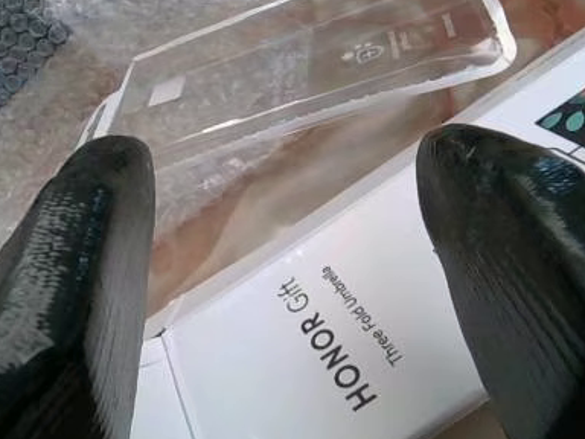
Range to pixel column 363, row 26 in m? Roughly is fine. 0.27 m.
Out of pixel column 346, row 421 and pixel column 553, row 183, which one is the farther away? Pixel column 346, row 421.
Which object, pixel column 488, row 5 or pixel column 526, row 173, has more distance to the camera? Pixel column 488, row 5.
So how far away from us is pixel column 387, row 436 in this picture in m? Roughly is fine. 0.10 m.
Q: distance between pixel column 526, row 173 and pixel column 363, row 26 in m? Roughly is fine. 0.21 m.
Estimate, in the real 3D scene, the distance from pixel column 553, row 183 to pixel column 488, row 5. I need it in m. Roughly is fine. 0.18 m.
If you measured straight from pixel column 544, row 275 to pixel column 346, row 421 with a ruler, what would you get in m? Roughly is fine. 0.05 m.
